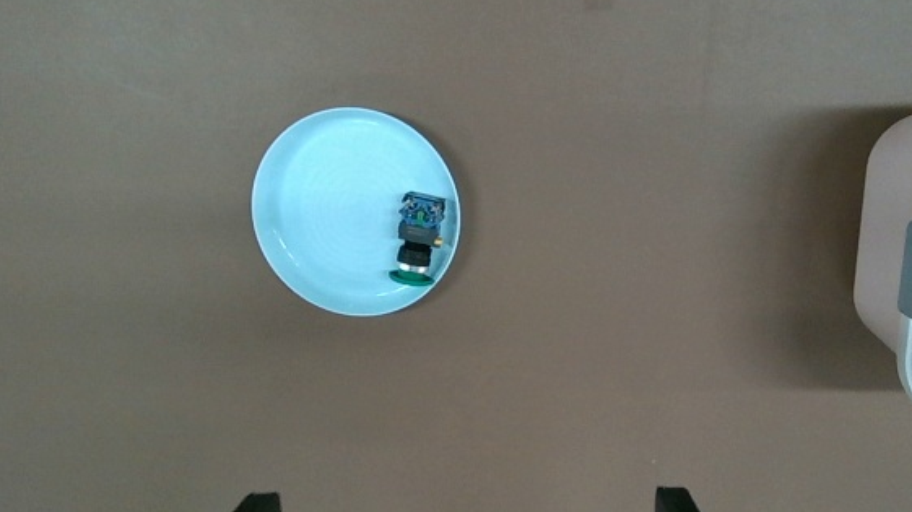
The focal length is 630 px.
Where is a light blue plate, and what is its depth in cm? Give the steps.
Location: (335, 174)
Endpoints: (252, 211), (459, 211)
Size in the image = 459 - 252 = 207 px
True size ≈ 18.4 cm
Depth = focal length * true size / size in the image = 630 * 18.4 / 207 = 56.0 cm
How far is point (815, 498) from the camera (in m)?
0.611
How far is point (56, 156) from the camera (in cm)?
57.1
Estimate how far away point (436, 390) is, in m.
0.606
